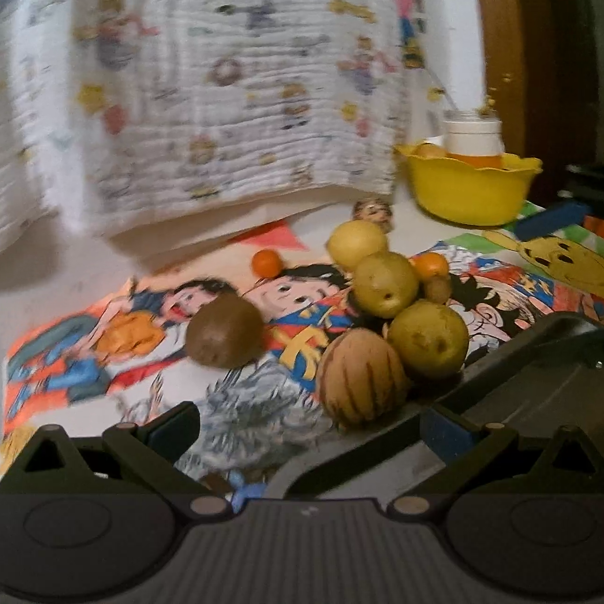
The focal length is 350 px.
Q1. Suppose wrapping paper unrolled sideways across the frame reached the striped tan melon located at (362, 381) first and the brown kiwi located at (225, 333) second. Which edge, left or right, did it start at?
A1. right

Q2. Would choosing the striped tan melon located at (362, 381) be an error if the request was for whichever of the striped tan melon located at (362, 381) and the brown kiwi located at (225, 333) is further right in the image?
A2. no

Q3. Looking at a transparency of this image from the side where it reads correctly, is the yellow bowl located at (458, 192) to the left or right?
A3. right

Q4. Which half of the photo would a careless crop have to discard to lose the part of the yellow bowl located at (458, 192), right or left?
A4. right

